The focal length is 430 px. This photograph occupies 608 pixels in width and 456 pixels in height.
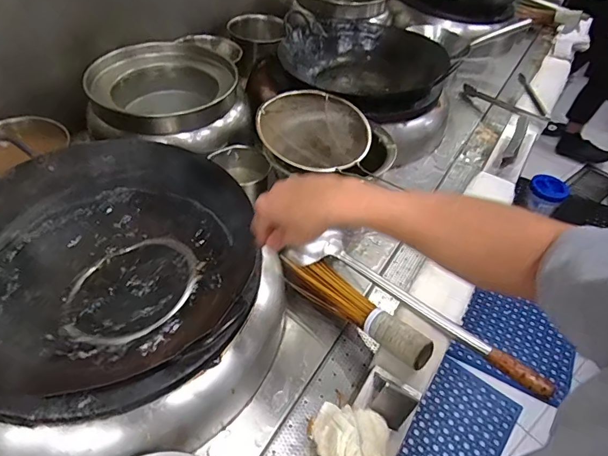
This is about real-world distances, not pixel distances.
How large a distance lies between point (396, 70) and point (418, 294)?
71.9 cm

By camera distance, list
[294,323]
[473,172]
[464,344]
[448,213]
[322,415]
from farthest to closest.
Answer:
1. [473,172]
2. [294,323]
3. [464,344]
4. [322,415]
5. [448,213]

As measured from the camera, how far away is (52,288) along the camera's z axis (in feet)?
2.122

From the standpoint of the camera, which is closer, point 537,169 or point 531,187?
point 531,187

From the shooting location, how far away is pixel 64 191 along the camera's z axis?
0.726 metres

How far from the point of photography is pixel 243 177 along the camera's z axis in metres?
0.897

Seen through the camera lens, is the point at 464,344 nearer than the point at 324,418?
No

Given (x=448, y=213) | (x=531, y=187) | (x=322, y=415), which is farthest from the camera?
(x=531, y=187)

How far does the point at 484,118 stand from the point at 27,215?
1.157 metres

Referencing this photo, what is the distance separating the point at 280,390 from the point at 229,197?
1.036 ft

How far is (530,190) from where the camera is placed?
1900mm

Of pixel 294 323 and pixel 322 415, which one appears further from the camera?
pixel 294 323

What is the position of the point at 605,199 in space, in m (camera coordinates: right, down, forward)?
(1.541, -0.146, 2.177)

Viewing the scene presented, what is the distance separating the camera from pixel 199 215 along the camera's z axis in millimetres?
744

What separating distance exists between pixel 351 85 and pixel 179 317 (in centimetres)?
82.8

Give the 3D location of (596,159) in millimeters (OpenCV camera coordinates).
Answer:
(1683, -396, 2446)

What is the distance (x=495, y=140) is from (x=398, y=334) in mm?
810

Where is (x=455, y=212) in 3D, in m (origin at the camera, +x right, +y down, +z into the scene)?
(0.146, -0.014, 0.410)

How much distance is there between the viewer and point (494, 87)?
4.709 feet

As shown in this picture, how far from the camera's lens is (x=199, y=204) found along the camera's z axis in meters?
0.752

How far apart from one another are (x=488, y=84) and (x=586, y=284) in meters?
1.316

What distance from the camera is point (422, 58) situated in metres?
1.107

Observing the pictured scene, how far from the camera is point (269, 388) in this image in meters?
0.658
